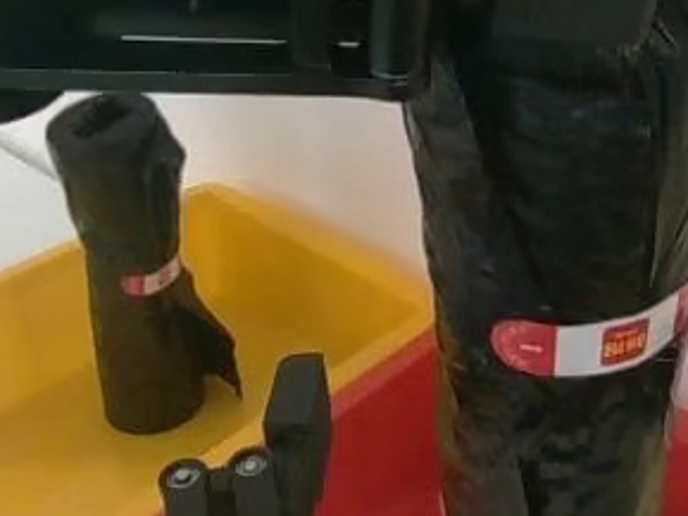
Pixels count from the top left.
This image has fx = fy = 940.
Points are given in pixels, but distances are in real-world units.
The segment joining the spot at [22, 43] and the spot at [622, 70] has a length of 0.07 m.
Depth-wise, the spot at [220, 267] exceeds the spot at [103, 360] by 0.08 m.
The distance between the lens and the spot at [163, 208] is 0.40 m.
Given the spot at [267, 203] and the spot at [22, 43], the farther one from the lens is the spot at [267, 203].
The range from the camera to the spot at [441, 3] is 0.11 m.
